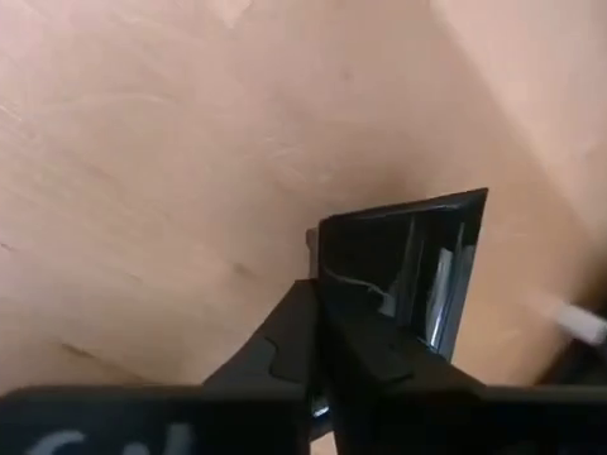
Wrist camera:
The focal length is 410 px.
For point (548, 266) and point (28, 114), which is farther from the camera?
point (548, 266)
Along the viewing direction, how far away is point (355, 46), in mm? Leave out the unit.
114
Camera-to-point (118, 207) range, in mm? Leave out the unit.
106
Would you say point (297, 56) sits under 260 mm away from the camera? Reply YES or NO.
YES.
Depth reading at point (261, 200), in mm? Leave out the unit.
120
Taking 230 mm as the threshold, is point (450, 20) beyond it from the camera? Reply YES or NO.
NO.
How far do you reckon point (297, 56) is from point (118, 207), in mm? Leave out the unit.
62
